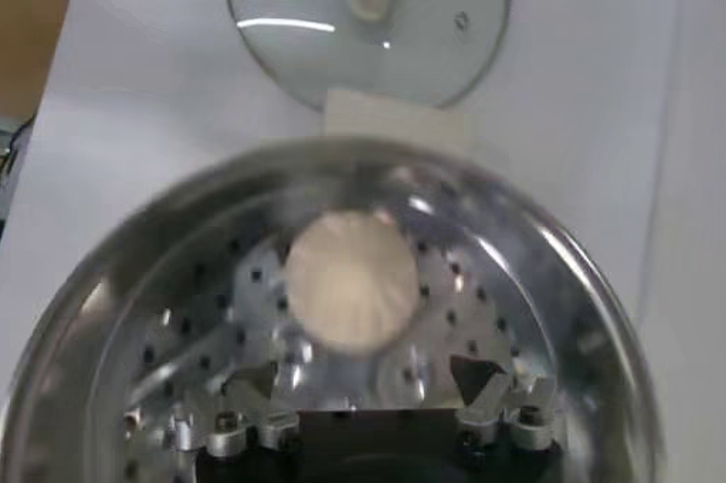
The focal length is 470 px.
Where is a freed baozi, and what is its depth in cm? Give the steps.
Pixel: (350, 285)
Endpoints: (351, 211), (351, 353)
Size in the image = 353 - 211 = 142 px
Real size: about 7.7 cm
Distance from the camera = focal length * real size / size in the image = 470 * 7.7 / 142 = 25.5 cm
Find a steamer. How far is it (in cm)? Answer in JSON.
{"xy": [577, 354], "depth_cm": 24.5}
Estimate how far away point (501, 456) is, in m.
0.15
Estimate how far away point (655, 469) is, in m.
0.21
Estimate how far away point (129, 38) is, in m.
0.42
